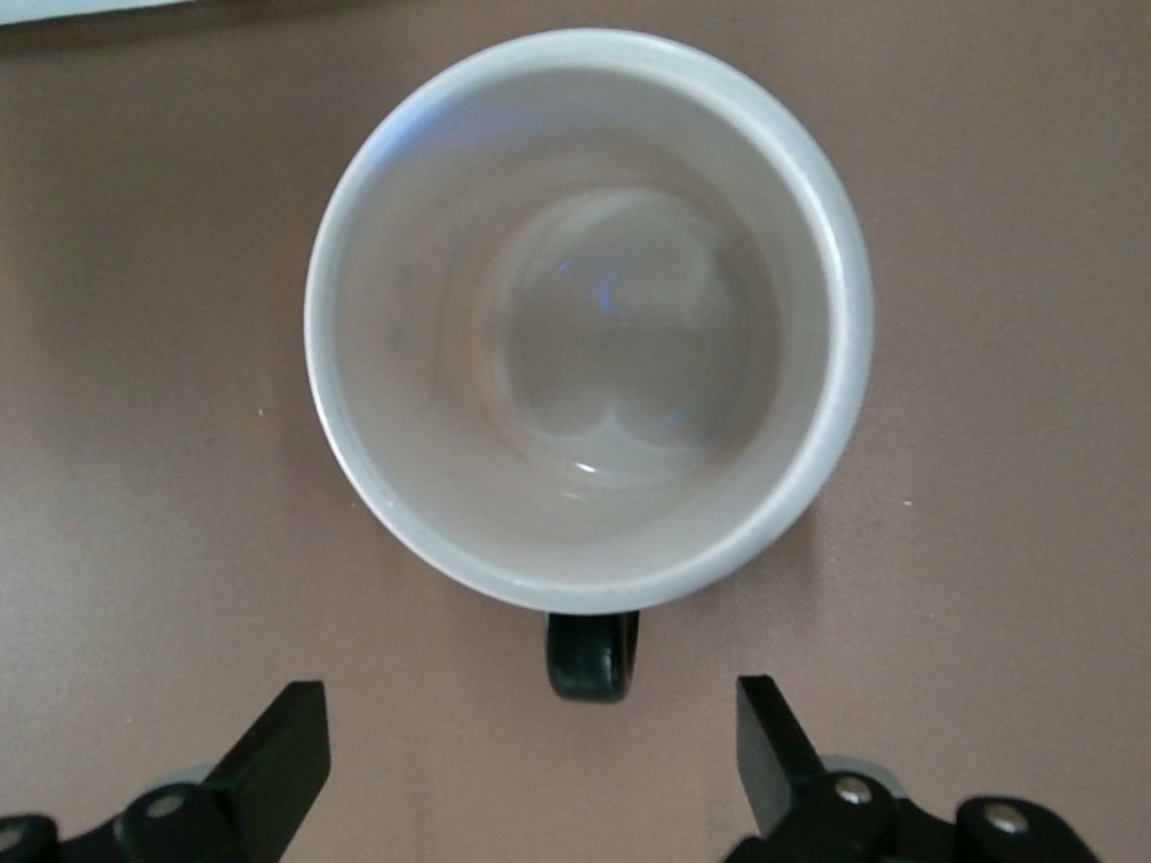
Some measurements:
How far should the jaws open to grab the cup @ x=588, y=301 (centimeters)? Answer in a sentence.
The cup @ x=588, y=301 is roughly 9.6 centimetres across.
